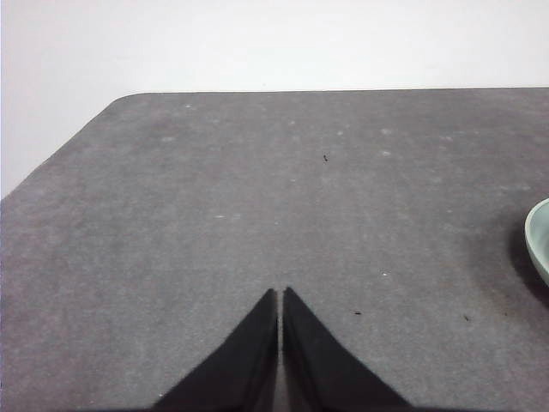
Query: Work out whether pixel (371, 259) or pixel (175, 57) is the more distant one.
Result: Pixel (175, 57)
Query: Please identify which of pixel (231, 181) and pixel (507, 26) is nearest the camera.
Result: Pixel (231, 181)
Query: As seen in the photo, which lies farther from the camera: pixel (383, 262) or pixel (211, 37)?
Result: Pixel (211, 37)
Query: From this vantage point, how far off is pixel (184, 212)? A rough figure will do.
Result: About 38cm
Query: What's the straight distance from pixel (175, 57) over to pixel (184, 212)? A rough figure will do.
Result: About 40cm
